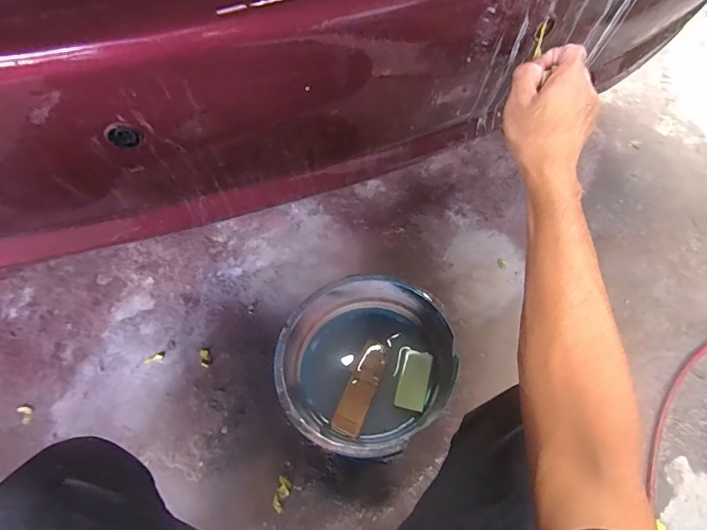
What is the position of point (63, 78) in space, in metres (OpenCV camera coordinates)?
(-0.185, -0.121, 0.282)

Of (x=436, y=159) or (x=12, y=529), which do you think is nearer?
(x=12, y=529)

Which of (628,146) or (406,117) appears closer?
(406,117)

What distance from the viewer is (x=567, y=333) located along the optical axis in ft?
0.96

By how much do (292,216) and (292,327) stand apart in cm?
41.8

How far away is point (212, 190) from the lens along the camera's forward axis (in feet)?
1.41

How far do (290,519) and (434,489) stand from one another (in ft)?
1.09

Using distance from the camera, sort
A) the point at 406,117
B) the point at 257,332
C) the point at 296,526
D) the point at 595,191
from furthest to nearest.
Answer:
1. the point at 595,191
2. the point at 257,332
3. the point at 296,526
4. the point at 406,117

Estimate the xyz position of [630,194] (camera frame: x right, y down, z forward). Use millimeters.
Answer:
(698, -179, 961)

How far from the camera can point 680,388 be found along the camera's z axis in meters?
0.77

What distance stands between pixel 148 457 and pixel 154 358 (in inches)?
7.06

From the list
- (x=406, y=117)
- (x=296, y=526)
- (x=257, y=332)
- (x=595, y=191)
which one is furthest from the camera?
(x=595, y=191)

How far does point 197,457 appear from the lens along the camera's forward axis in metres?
0.74

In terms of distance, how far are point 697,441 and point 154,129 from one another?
1.02 metres

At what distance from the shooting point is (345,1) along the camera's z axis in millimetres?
307

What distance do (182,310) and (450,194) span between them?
0.66 metres

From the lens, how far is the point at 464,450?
482 mm

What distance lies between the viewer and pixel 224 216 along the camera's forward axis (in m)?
0.46

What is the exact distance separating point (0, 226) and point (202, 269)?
0.52m

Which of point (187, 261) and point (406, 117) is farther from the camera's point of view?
point (187, 261)

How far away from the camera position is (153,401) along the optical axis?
2.599ft

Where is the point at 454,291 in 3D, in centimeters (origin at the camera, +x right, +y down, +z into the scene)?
(22.8, 5.9, 89.0)

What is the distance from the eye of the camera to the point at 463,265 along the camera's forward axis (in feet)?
2.99
